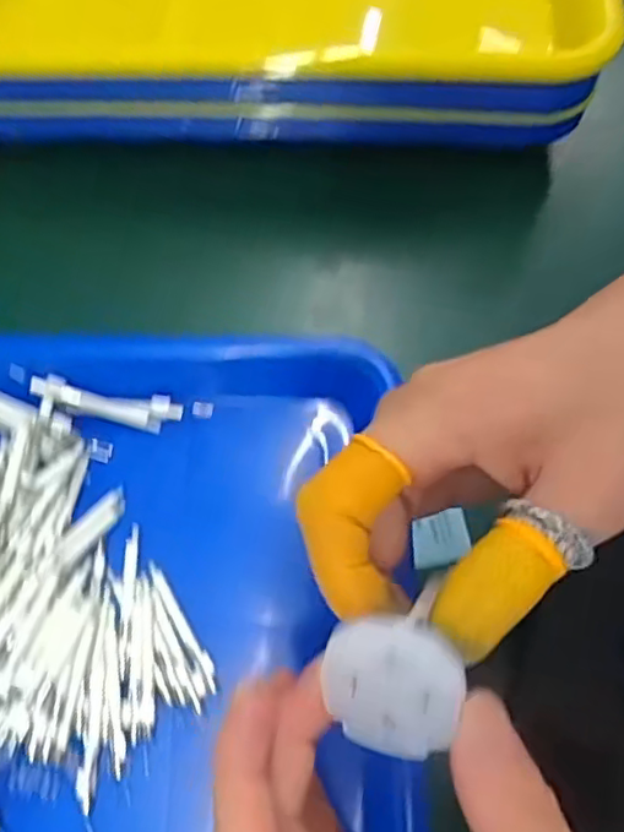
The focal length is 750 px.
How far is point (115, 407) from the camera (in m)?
0.337
